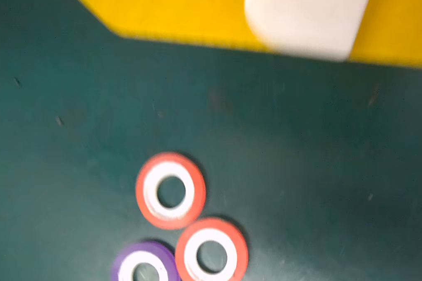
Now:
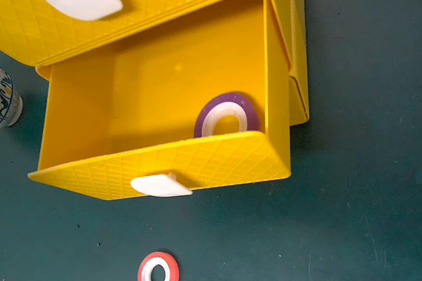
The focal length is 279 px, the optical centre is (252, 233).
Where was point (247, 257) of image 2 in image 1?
[319, 189]
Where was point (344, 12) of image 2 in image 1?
out of view
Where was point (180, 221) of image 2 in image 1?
[215, 112]
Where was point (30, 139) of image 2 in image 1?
out of view
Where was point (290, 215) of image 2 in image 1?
[396, 141]
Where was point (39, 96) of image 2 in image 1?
out of view
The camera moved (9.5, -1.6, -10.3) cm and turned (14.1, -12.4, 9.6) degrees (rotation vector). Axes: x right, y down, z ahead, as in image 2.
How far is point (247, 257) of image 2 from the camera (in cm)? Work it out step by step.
In image 1: (319, 189)
Lens distortion: small
With the camera's turn undone = (319, 189) rotated by (-14.1, 12.4, -9.6) degrees = (383, 241)
Parallax in x = 383 − 247 = 136 px
Pixels from centre = 383 − 252 = 131 px
Depth = (focal length × move right − pixels from centre × move ahead) ÷ parallax = (279 × 9.5 − 131 × (-10.3)) ÷ 136 = (2650.5 − (-1349.3)) ÷ 136 = 3999.8 ÷ 136 = 29.4 cm
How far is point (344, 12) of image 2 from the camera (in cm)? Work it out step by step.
In image 1: out of view, so can't triangulate
Depth by eye ≈ 29.9 cm
